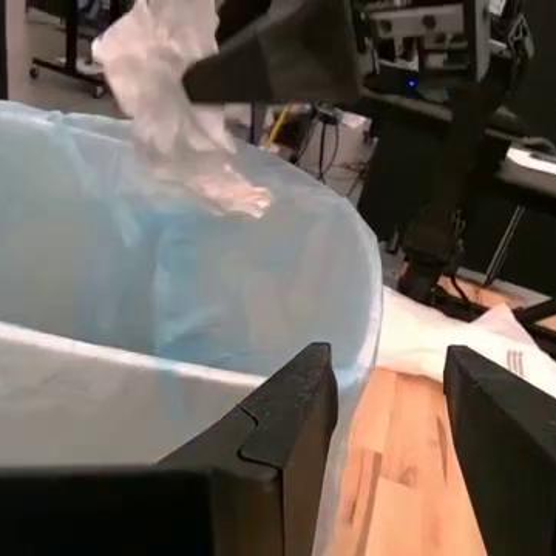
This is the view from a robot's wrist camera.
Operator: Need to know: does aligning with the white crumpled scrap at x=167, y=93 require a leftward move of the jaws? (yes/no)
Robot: yes
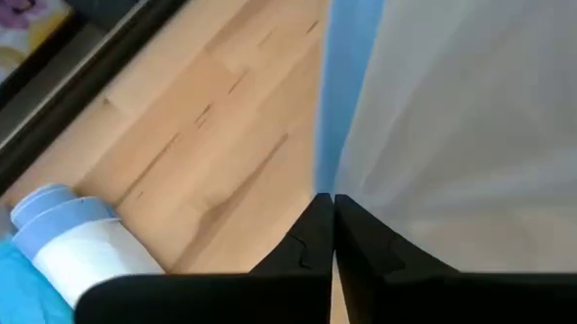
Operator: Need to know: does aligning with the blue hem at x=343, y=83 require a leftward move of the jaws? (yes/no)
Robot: no
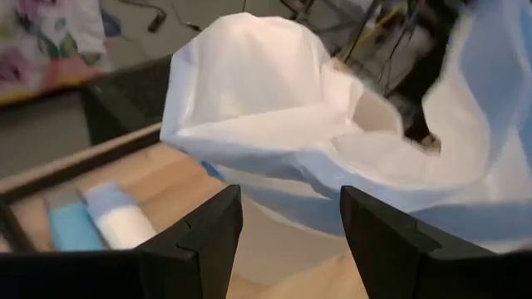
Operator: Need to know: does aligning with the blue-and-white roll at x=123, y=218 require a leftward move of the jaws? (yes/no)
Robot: yes
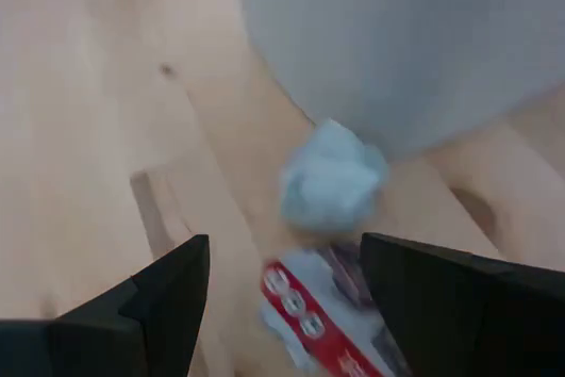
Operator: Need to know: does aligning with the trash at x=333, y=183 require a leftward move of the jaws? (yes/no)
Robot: no
